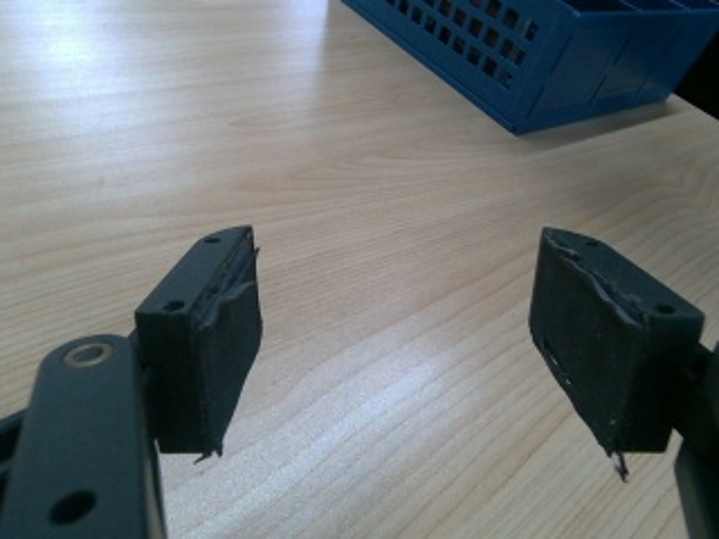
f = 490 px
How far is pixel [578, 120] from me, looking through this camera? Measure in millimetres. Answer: 401
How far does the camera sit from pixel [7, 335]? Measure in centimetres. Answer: 17.1
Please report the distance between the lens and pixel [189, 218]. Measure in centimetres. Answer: 22.8
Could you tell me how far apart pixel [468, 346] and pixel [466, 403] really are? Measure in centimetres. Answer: 2.8
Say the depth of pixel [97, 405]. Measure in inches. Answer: 2.5
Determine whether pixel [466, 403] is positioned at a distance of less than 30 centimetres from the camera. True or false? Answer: True
